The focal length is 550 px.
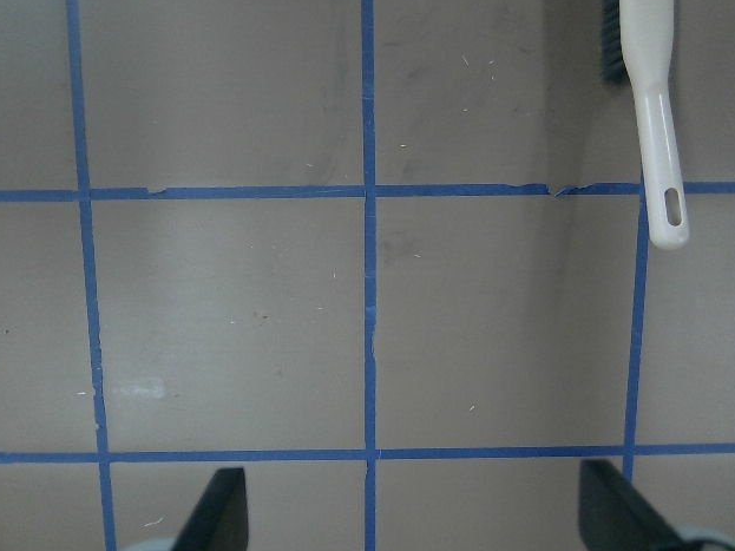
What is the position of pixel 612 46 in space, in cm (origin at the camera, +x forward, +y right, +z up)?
(44.3, 19.8, 18.5)

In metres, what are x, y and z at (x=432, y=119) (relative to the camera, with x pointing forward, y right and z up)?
(0.460, 0.054, 0.130)

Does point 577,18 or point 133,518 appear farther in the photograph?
point 133,518

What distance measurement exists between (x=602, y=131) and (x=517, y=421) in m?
0.264

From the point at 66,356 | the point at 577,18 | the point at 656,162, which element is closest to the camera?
the point at 656,162

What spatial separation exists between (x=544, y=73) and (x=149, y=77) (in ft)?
1.074

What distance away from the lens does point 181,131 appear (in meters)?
0.460

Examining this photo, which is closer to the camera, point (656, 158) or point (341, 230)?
point (656, 158)

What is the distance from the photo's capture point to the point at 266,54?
1.482 ft

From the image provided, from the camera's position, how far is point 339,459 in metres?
0.499

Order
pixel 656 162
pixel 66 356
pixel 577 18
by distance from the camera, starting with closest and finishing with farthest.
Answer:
pixel 656 162 < pixel 577 18 < pixel 66 356

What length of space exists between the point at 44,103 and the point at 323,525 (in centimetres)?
44.4

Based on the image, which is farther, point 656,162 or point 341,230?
point 341,230

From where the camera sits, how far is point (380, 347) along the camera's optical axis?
0.486m

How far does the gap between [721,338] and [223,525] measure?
504 millimetres

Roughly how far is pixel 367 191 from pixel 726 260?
12.54 inches

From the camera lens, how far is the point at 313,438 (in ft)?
1.630

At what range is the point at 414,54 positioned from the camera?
0.452 metres

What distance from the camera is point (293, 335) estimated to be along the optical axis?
484 millimetres

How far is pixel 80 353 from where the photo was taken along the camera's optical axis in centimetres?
48.5

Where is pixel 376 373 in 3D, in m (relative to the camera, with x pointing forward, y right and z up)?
(0.489, 0.008, -0.088)

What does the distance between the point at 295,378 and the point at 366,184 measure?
182mm

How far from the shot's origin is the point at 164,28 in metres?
0.448
